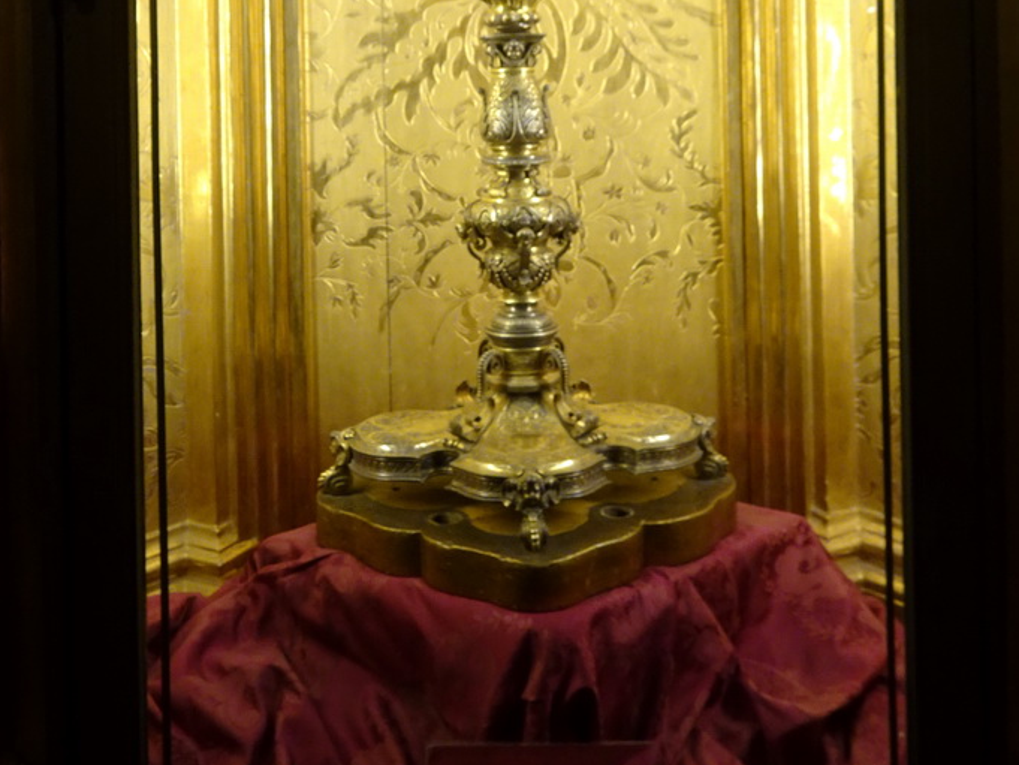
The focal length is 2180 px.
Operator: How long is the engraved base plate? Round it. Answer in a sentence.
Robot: It's 23 centimetres long.
